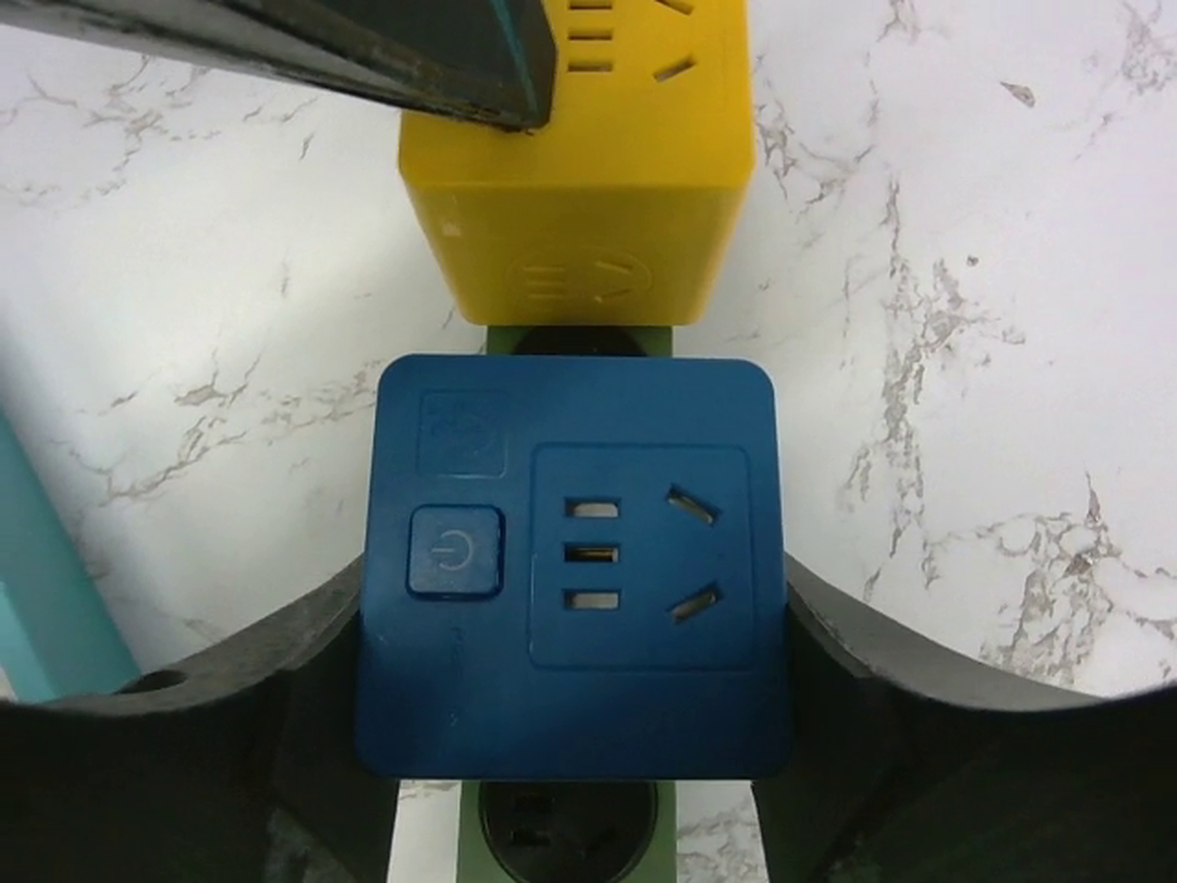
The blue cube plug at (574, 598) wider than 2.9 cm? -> yes
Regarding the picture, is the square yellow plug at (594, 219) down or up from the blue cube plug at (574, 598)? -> up
